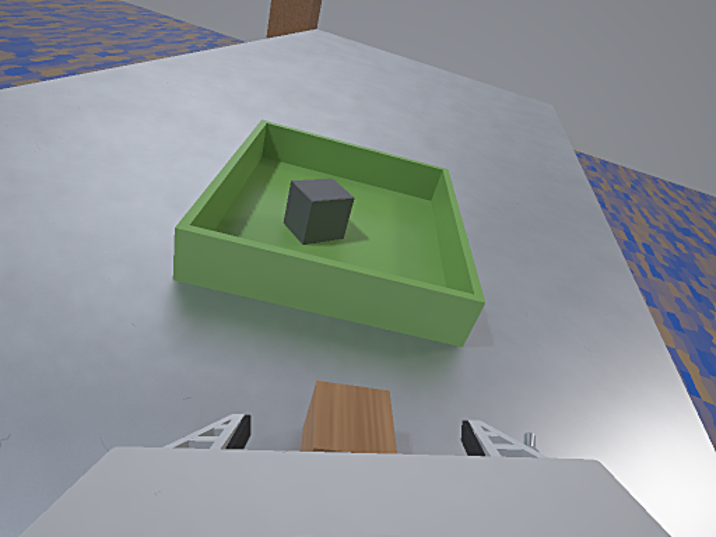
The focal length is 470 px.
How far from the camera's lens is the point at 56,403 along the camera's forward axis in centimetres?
18.8

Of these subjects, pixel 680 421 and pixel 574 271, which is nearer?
pixel 680 421

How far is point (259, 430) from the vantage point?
201 millimetres

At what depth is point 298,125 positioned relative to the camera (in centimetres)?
53.2

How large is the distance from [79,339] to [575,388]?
0.880 feet

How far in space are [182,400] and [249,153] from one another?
22.1 centimetres

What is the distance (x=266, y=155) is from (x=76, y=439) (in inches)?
11.86

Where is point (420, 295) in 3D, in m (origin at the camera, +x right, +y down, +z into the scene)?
(0.035, 0.015, 0.262)

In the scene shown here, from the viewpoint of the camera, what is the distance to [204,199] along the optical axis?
27.8 centimetres

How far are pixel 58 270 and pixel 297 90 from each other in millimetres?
477

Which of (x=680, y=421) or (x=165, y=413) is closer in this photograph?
(x=165, y=413)

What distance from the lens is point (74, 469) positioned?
6.67 inches

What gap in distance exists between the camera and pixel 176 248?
0.254 metres

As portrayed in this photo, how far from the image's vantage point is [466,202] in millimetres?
470

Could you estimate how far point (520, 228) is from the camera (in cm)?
44.9

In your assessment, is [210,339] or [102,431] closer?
[102,431]

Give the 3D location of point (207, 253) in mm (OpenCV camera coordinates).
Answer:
(-82, -8, 254)
